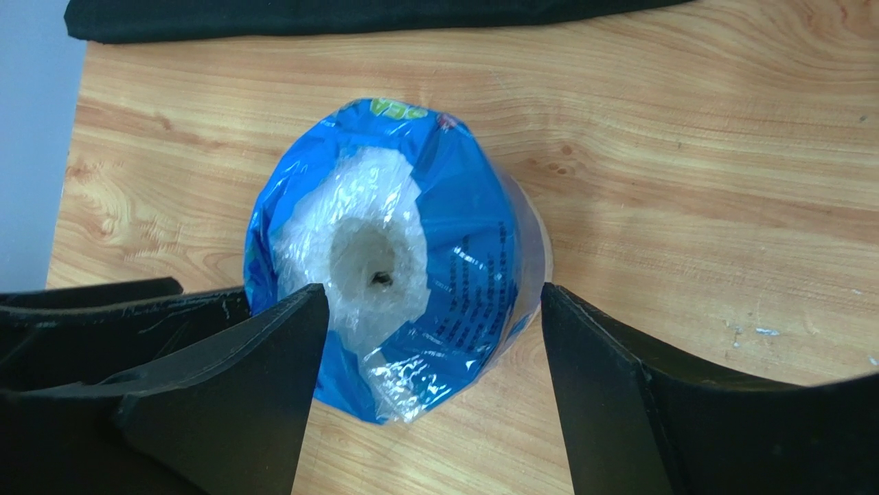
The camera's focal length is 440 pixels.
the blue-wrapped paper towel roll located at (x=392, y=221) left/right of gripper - Left.
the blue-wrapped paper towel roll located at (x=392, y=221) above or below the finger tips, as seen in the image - Above.
